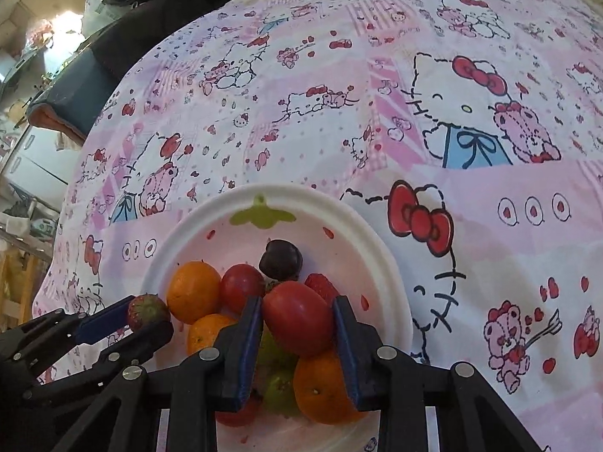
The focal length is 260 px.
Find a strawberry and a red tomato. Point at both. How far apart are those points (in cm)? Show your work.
Strawberry: pixel (146, 309), depth ≈ 14.7 cm
Red tomato: pixel (298, 319), depth ≈ 10.9 cm
Difference in the image plane ≈ 9.8 cm
Depth difference = 14.7 - 10.9 = 3.8 cm
Distance = √(difference in the image plane² + depth difference²) = √(9.8² + 3.8²) = 10.5 cm
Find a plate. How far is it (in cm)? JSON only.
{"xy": [232, 228], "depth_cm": 19.6}
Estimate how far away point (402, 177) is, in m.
0.144
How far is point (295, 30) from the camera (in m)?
0.287
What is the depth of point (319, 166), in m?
0.181
